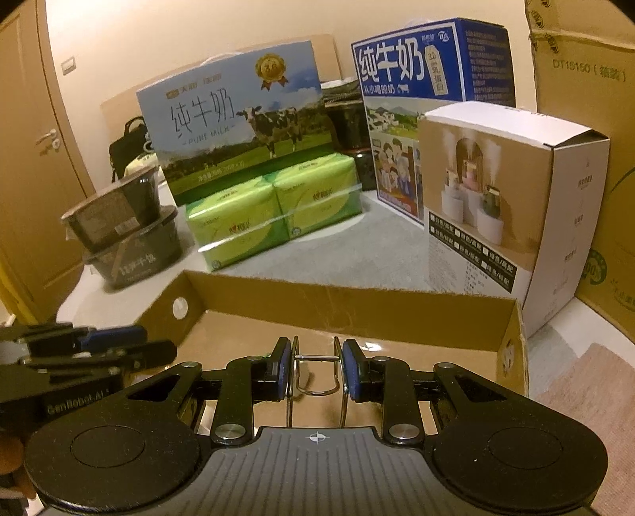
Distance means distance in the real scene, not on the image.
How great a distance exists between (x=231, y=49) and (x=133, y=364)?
5.403 ft

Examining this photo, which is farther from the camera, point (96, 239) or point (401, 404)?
point (96, 239)

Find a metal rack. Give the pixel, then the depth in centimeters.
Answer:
(316, 373), 24.9 centimeters

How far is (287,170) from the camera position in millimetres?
443

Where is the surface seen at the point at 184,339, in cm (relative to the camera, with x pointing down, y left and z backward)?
(7.7, 15.6, -31.9)

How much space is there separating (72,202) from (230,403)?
182.4cm

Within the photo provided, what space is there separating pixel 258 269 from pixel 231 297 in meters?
0.104

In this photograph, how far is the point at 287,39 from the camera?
1.252 meters

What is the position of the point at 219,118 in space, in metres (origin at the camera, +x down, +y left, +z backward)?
(-0.229, 0.144, -0.376)

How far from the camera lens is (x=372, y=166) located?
1.635 ft

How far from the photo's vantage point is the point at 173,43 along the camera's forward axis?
1041 millimetres

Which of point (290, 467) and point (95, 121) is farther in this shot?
point (95, 121)

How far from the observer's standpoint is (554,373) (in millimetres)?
187

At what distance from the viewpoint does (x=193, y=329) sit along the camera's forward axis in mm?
329

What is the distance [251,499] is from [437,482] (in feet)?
0.108

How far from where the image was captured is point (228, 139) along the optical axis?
398mm

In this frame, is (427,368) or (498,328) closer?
(498,328)

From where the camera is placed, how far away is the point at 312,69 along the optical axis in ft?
1.246
